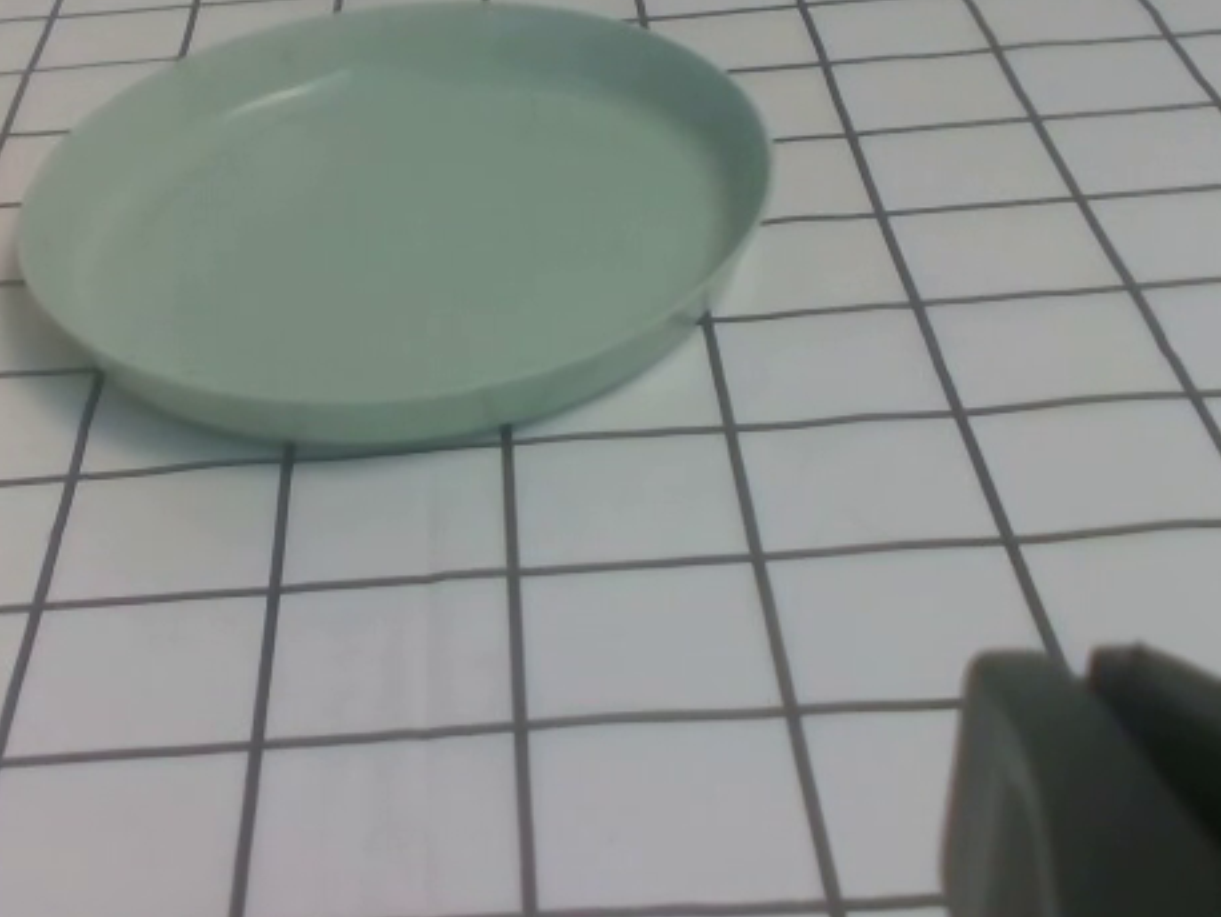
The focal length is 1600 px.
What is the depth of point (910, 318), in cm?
37.6
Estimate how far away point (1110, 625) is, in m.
0.298
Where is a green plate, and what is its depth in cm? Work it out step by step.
Pixel: (395, 203)
Edge pixels: (19, 260), (768, 192)
Size in pixels = sqrt((768 - 19)^2 + (260 - 192)^2) = 752 px
Physical size ≈ 18.3 cm
Depth = focal length * physical size / size in pixels = 1600 * 18.3 / 752 = 38.9 cm
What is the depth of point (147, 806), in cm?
27.9
